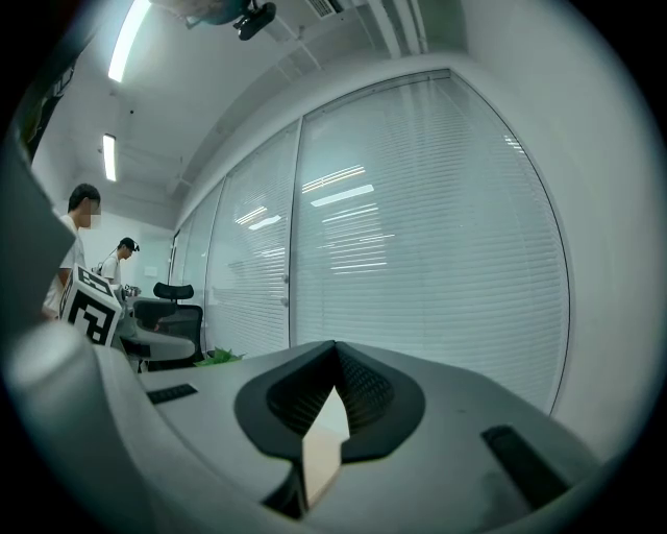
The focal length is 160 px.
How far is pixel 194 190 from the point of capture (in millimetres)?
2246

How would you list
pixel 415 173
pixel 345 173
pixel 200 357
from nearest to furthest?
pixel 415 173 < pixel 345 173 < pixel 200 357

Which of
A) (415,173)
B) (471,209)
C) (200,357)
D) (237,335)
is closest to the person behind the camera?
(471,209)

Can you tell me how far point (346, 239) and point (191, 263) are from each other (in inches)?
82.51

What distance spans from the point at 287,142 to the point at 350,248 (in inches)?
39.17

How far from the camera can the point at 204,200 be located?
1.72 meters

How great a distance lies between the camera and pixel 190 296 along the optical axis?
3.667 feet

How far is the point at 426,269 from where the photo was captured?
1.567 feet

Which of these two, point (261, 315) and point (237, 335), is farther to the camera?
point (237, 335)

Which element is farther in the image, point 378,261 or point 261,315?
point 261,315

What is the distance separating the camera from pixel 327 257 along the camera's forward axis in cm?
66.1

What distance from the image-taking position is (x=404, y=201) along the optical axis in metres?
0.54

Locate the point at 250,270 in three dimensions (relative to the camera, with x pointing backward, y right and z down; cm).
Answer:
(-89.5, -50.6, 3.8)

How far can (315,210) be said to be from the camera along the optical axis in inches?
28.68

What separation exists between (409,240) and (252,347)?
3.196 ft

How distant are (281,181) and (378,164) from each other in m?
0.59

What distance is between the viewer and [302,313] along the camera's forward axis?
2.231 feet

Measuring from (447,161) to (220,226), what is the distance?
1674 mm

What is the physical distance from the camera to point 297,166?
0.84m

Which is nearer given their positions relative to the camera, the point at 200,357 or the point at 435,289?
the point at 435,289

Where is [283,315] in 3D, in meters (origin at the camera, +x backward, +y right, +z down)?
(-0.712, -0.237, 0.243)

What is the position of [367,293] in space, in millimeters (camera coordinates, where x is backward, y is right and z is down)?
(-561, 122, 106)

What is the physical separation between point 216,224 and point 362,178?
144.0cm
